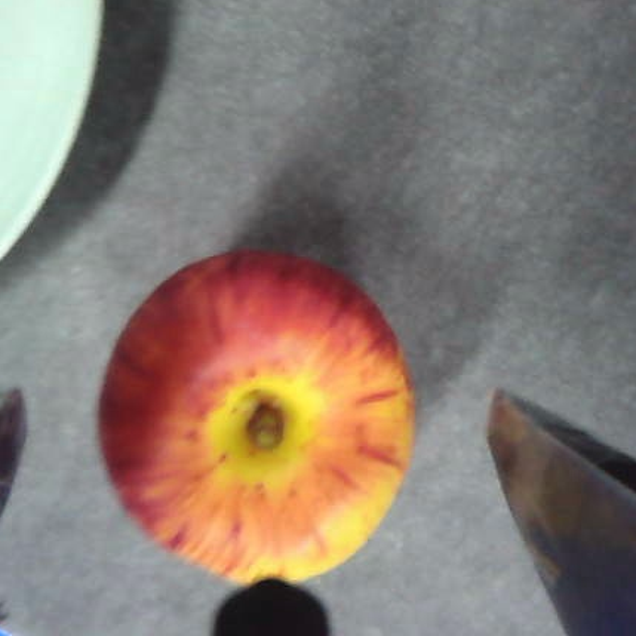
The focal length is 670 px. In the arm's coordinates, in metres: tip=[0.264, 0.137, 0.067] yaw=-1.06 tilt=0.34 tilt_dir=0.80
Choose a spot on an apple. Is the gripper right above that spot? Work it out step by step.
Apple: pixel (257, 417)
Going straight down, the gripper lands at: (260, 406)
Gap right in the image: about -0.001 m
Gap up in the image: about -0.003 m
Image right, in the arm's axes = (cos(yaw), sin(yaw)) = (cos(-1.06), sin(-1.06)) = (0.489, -0.872)
Image up, in the arm's axes = (-sin(yaw), cos(yaw)) = (0.872, 0.489)
Move = gap right * image right + gap up * image up = -0.001 * (0.489, -0.872) + (-0.003) * (0.872, 0.489) = (-0.003, -0.001) m
Target = tip + move = (0.264, 0.137) + (-0.003, -0.001) = (0.261, 0.136) m
Distance to move = sqrt((-0.003)^2 + (-0.001)^2) = 0.003 m
Lined up (within 0.02 m)? 0.003 < 0.02, so yes
